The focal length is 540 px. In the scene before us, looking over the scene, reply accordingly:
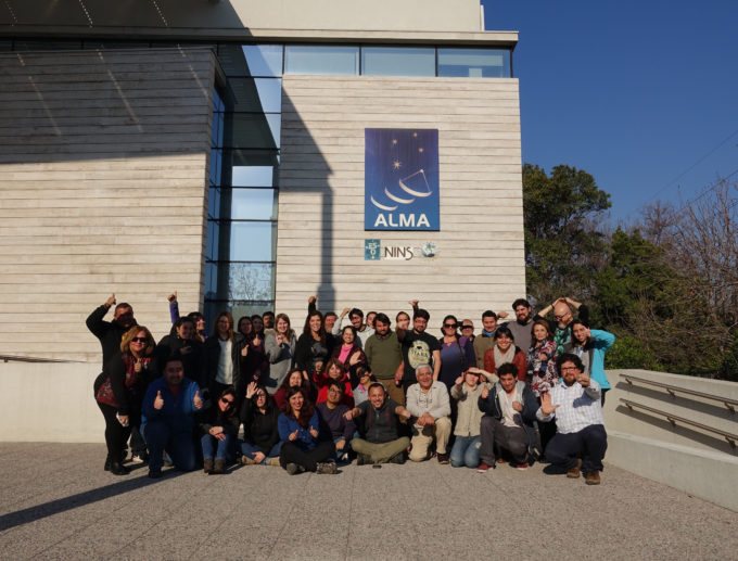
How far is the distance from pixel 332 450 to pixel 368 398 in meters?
1.06

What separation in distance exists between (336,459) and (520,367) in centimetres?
285

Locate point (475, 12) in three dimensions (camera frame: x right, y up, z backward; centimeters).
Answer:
(323, 810, -1617)

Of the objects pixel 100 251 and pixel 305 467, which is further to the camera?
pixel 100 251

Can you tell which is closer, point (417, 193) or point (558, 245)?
point (417, 193)

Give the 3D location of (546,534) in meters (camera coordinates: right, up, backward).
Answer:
(1.34, -1.92, -4.05)

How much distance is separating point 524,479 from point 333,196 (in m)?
10.0

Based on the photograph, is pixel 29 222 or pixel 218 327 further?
pixel 29 222

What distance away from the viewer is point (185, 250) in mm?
13586

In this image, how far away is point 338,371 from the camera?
7.45 metres

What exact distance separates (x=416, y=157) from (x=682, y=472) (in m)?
10.9

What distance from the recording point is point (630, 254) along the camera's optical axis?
27000mm

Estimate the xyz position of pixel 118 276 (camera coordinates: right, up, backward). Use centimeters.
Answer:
(-634, 11, -1356)

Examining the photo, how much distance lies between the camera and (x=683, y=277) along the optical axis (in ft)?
38.5

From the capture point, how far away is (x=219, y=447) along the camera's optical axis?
261 inches

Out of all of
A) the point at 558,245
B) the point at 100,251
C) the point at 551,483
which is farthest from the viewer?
the point at 558,245

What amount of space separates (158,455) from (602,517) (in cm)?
480

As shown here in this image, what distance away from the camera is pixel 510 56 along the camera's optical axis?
51.0 ft

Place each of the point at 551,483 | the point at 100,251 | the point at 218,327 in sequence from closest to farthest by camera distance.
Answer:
the point at 551,483 < the point at 218,327 < the point at 100,251

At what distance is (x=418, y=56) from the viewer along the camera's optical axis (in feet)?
51.0

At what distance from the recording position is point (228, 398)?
22.7 feet

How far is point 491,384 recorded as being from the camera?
7336 mm

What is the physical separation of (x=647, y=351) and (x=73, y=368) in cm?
1062
